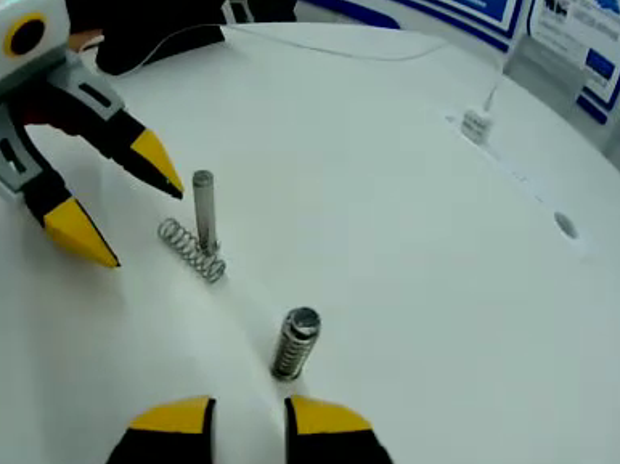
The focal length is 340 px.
Between the spot at pixel (84,382) and the sprung pin at (294,342), how far is it?
Approximately 11.5 centimetres.
What distance is the sprung pin at (294,342) from the camera at?
Approximately 13.0 centimetres.
what is distance of the spot at pixel (84,382) to the camera
Approximately 13.4 centimetres.
I'm trying to figure out how much farther back the spot at pixel (473,265) is than the spot at pixel (320,370). Any idea?
Approximately 7.5 centimetres.
